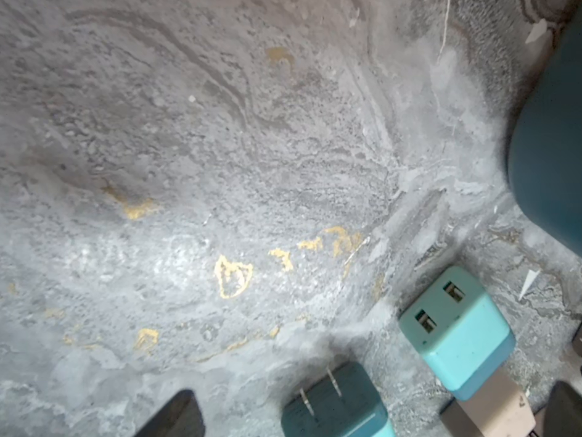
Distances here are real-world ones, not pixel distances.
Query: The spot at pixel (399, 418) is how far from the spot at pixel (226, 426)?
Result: 3.7 inches
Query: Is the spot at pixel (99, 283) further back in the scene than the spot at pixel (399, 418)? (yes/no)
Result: no
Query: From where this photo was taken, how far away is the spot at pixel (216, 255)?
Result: 6.0 inches
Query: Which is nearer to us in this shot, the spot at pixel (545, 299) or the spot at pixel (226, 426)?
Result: the spot at pixel (226, 426)
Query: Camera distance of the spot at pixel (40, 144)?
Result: 4.9 inches
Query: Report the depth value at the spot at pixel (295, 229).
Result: 6.2 inches
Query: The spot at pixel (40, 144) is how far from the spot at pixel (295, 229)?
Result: 3.1 inches
